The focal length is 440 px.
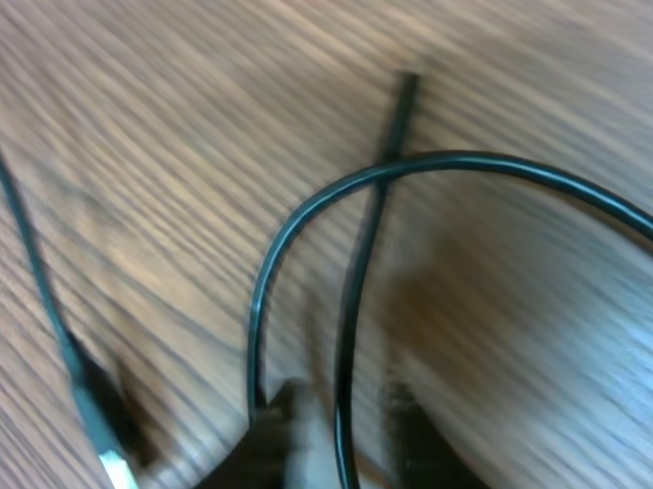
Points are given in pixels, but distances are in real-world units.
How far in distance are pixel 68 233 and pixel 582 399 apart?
17.1 cm

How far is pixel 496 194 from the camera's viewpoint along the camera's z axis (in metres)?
0.120

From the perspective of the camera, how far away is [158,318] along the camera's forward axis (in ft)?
0.487

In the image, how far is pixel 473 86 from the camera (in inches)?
4.85

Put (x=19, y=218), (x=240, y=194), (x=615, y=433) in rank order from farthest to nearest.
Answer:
1. (x=19, y=218)
2. (x=240, y=194)
3. (x=615, y=433)

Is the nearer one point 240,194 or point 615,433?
point 615,433

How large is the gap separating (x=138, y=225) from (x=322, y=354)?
0.076m

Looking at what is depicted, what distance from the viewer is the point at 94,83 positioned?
0.160m

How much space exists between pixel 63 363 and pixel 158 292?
0.046 meters

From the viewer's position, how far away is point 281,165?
0.139 meters

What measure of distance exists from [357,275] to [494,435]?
57 mm

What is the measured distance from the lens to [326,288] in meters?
0.132

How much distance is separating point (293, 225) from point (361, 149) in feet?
0.100

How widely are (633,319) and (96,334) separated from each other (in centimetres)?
16.5

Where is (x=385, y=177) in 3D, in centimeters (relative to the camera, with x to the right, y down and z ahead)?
(1.7, -1.9, 12.7)

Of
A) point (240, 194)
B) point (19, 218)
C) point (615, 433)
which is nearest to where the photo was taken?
point (615, 433)

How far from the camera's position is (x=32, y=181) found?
166 millimetres

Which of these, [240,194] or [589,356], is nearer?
[589,356]

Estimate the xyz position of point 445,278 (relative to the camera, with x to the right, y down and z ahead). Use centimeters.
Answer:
(3.3, 1.0, 12.3)

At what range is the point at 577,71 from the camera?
11.6 cm

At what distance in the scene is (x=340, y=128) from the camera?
0.134 meters

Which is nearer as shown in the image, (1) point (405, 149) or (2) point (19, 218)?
(1) point (405, 149)

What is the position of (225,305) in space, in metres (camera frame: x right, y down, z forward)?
(-0.032, 0.019, 0.142)
